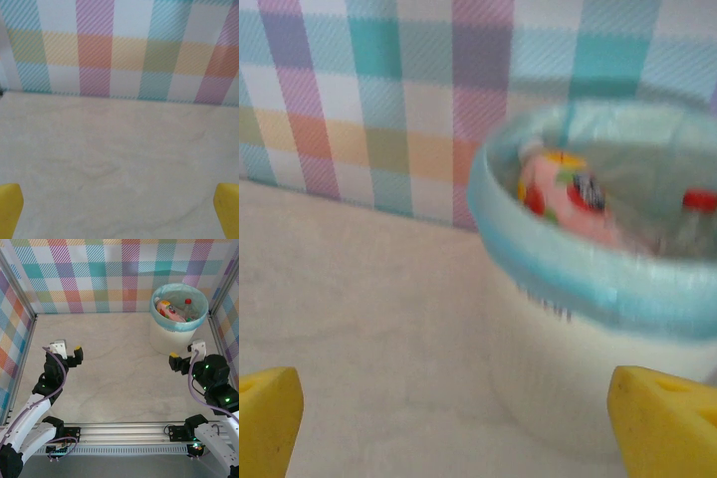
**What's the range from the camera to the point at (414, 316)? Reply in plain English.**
Relative to the camera, the point at (414, 316) sits at a depth of 22.4 in.

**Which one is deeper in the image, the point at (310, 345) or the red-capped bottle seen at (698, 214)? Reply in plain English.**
Comparing the red-capped bottle seen at (698, 214) with the point at (310, 345), the object at greater depth is the point at (310, 345).

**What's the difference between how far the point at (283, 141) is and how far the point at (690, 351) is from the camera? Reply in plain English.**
The offset in depth of the point at (283, 141) relative to the point at (690, 351) is 20.2 in.

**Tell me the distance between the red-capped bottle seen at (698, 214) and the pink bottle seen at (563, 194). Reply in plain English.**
A string stretched from the red-capped bottle seen at (698, 214) to the pink bottle seen at (563, 194) would measure 6.7 in.

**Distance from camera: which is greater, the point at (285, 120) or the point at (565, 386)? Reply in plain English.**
Comparing the point at (285, 120) with the point at (565, 386), the object at greater depth is the point at (285, 120).

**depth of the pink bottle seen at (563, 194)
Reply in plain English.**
The range from the camera to the pink bottle seen at (563, 194) is 12.8 in.

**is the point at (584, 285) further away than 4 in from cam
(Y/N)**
Y.

